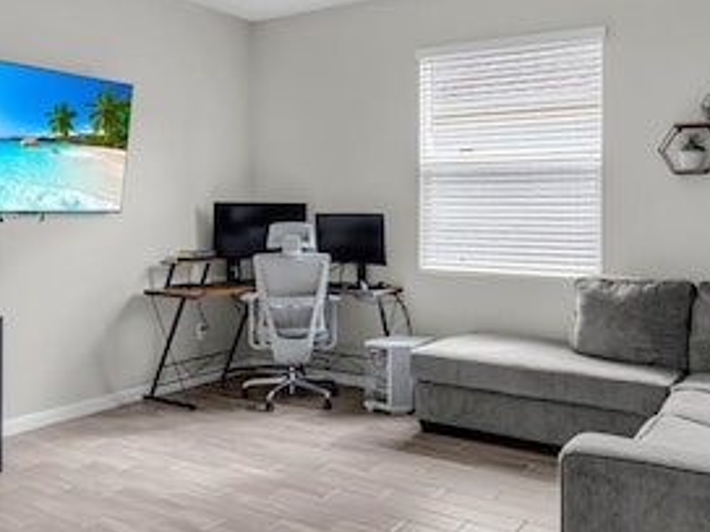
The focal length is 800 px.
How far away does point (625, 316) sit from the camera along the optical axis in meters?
4.55

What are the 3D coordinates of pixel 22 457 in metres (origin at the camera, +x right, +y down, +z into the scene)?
(-1.73, 0.99, 3.99)

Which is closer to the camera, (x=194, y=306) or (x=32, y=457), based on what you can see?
(x=32, y=457)

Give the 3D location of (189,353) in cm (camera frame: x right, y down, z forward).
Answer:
(-123, 63, 575)

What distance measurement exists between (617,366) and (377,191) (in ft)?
6.97

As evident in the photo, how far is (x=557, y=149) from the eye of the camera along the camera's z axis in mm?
5168

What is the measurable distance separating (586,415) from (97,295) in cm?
292

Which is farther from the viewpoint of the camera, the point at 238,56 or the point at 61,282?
the point at 238,56

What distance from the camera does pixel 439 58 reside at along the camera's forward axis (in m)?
5.48

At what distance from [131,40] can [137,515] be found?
3.17m

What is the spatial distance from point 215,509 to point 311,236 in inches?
98.9

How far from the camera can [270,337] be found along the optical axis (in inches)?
203

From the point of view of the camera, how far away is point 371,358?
17.0 feet

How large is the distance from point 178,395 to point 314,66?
2.64 metres

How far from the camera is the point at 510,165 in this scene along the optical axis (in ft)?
17.5

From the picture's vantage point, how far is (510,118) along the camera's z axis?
531 cm

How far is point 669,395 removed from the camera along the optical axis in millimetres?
4040

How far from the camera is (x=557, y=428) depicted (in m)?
4.35

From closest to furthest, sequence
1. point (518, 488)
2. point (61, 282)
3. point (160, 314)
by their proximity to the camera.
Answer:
point (518, 488) < point (61, 282) < point (160, 314)

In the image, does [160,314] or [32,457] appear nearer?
[32,457]

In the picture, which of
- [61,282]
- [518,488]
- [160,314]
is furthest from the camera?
[160,314]

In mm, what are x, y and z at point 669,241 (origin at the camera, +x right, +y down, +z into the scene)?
(1762, -157, 4848)

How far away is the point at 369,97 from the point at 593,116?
1.56 m
